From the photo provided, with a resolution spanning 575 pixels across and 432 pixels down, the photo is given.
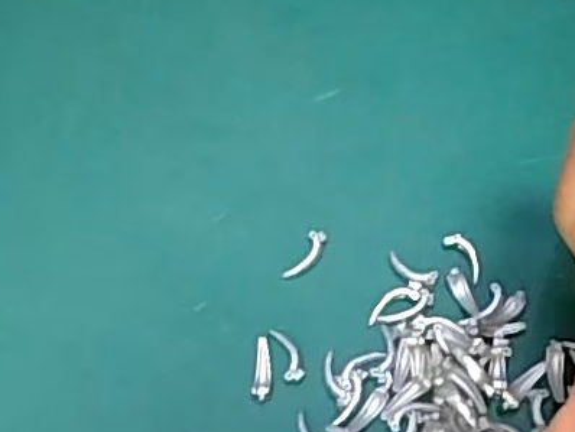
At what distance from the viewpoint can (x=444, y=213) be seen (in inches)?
12.11

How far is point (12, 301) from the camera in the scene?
0.304 meters

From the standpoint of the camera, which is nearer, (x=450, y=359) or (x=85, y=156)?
(x=450, y=359)

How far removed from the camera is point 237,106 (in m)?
0.341

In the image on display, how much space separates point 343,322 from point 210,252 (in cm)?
5.6

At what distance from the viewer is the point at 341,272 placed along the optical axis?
29.8cm

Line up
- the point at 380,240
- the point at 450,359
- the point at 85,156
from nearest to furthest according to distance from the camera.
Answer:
the point at 450,359 < the point at 380,240 < the point at 85,156

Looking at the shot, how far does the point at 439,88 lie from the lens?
0.339 metres

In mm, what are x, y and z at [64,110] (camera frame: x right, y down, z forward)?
(-90, -42, 350)

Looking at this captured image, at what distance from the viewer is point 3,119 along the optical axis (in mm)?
348

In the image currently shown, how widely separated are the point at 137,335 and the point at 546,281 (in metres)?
0.142

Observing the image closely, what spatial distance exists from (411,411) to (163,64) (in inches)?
7.01

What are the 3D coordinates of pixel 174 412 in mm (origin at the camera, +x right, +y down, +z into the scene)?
(-37, 65, 280)

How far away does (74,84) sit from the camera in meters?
0.357

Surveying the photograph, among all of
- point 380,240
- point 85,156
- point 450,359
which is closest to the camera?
point 450,359

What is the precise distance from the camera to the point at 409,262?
297 millimetres

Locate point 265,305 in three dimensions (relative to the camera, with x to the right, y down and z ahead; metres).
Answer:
(-0.008, 0.031, 0.295)

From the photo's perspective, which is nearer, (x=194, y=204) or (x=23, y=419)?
(x=23, y=419)

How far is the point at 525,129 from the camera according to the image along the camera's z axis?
0.325 meters

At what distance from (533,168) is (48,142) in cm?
18.8

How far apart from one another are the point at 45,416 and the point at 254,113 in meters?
0.138

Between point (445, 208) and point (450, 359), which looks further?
point (445, 208)
